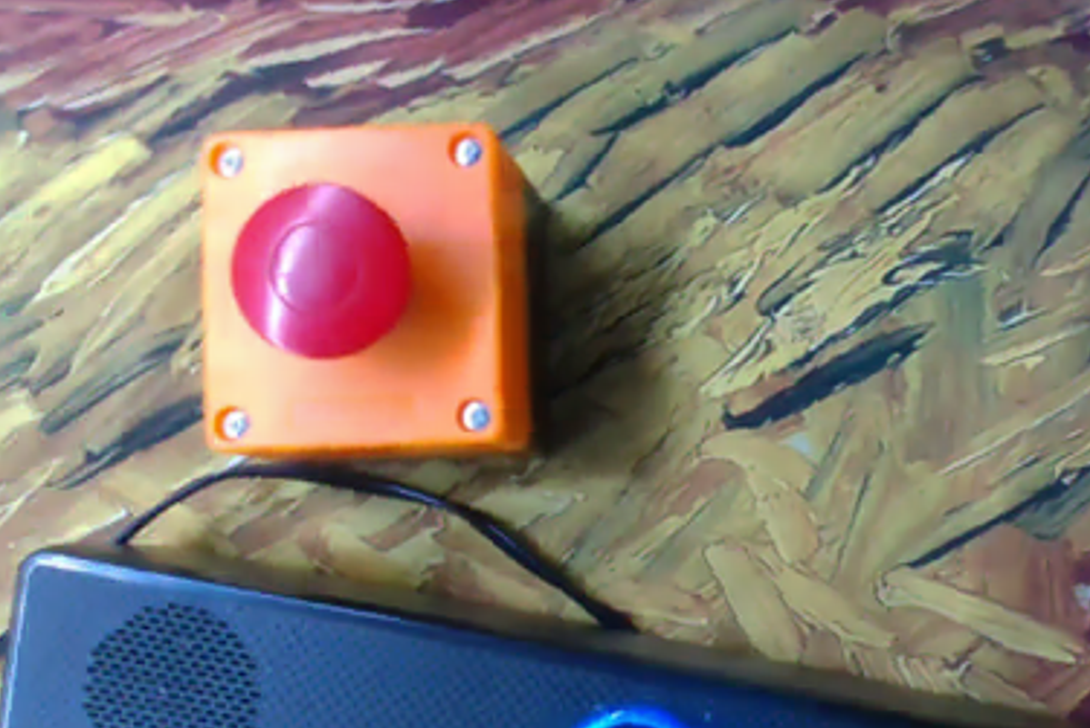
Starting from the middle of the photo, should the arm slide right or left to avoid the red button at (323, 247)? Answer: right
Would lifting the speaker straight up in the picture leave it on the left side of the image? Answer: yes
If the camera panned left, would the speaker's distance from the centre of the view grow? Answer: no
